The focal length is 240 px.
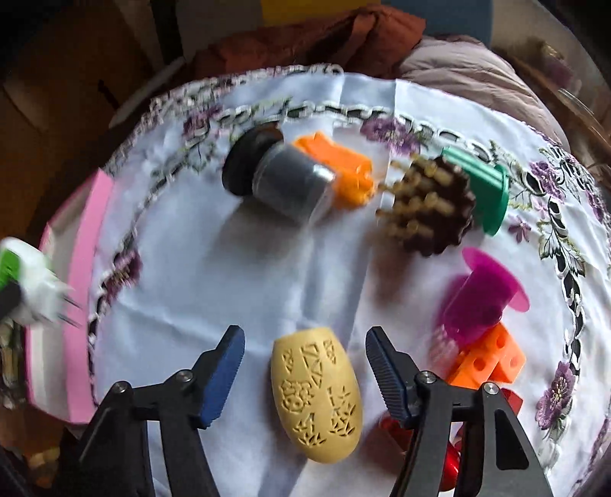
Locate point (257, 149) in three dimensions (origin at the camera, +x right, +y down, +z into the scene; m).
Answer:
(-0.028, -0.072, 0.129)

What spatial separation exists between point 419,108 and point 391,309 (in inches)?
8.92

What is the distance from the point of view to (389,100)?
0.661 feet

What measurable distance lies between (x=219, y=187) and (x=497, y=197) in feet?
0.714

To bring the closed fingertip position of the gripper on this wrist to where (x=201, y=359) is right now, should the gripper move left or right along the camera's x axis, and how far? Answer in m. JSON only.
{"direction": "left", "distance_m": 0.043}

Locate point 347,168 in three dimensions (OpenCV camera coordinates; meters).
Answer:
(0.030, -0.068, 0.148)

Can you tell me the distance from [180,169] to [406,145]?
8.60 inches

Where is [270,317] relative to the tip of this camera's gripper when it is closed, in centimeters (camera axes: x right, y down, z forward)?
(-2.2, -0.6, 1.0)

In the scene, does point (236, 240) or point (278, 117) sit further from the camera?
point (278, 117)

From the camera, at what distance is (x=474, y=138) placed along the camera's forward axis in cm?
17.3

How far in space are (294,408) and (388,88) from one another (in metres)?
0.324

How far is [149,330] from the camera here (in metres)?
0.143

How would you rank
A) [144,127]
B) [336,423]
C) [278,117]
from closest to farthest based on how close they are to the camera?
[336,423] < [278,117] < [144,127]

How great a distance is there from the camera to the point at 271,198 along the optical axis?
138 mm

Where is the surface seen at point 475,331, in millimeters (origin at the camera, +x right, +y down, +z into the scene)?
(93, 35, 99)

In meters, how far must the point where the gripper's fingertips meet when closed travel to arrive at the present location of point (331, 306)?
0.022

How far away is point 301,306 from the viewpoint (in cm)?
13.9

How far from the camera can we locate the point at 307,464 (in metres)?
0.102

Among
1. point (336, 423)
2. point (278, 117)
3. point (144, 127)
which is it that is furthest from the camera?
point (144, 127)

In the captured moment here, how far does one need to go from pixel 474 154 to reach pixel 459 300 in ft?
0.528

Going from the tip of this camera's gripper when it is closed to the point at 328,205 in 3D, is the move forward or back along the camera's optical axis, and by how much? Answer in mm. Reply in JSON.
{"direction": "forward", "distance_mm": 19}

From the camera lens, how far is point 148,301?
0.151 meters

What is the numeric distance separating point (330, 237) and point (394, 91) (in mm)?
217

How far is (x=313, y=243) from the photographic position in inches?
6.03

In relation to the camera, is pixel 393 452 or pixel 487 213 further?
pixel 487 213

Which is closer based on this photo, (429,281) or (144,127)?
(429,281)

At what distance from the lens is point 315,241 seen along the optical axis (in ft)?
0.505
